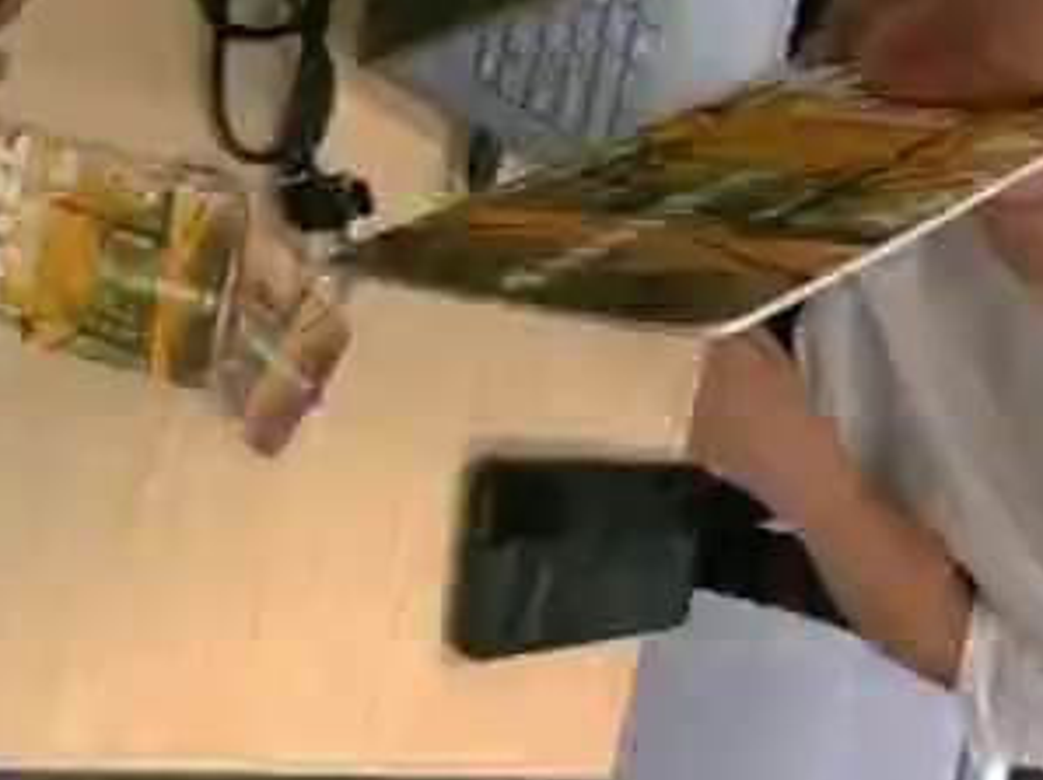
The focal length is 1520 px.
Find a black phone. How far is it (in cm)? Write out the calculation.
Position in the image: (582, 526)
Edges: (582, 459), (582, 641)
Apparent size = 641 − 459 = 182 px
True size ≈ 7.7 cm
Depth = focal length × true size ÷ apparent size = 1520 × 7.7 ÷ 182 = 64.3 cm
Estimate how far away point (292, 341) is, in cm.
47.8
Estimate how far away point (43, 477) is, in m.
0.411
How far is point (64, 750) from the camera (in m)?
0.432
